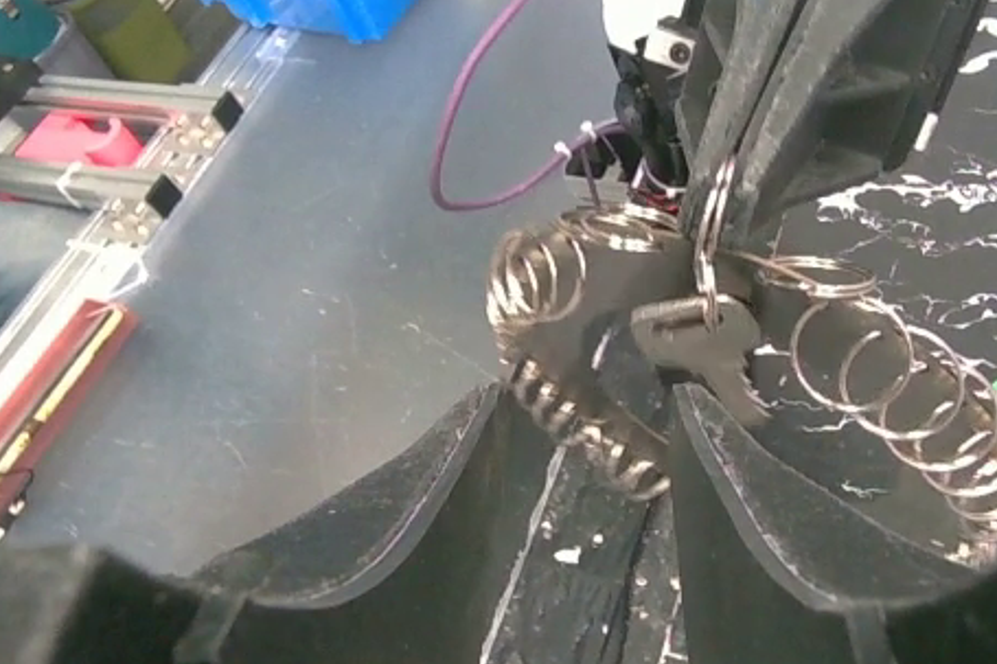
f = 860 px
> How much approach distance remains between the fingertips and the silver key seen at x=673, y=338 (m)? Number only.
0.026
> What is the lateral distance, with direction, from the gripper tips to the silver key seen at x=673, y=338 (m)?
0.018 to the right
